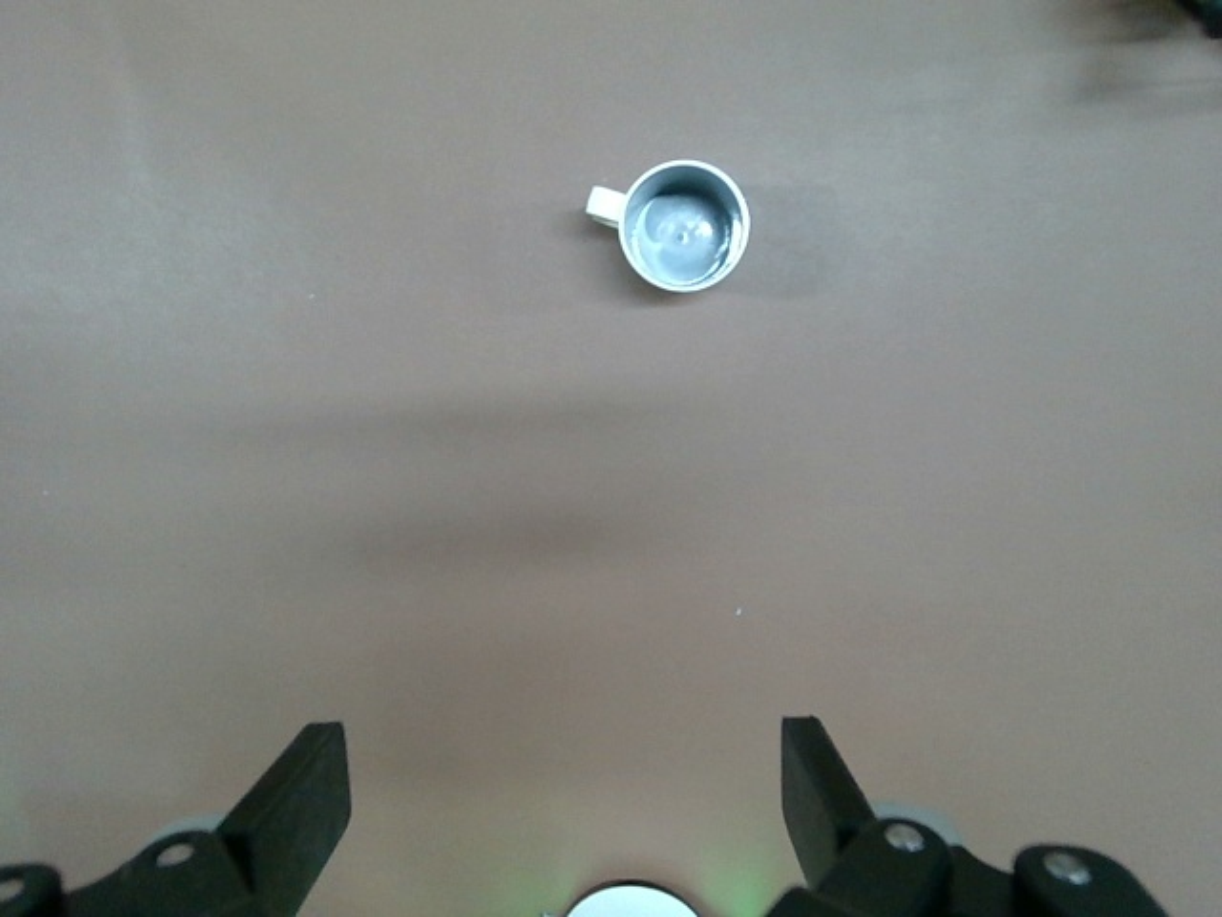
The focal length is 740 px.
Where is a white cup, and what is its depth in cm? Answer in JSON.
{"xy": [680, 218], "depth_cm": 54.6}
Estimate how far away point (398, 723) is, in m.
0.681
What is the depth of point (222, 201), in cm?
58.6
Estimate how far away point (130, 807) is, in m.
0.728
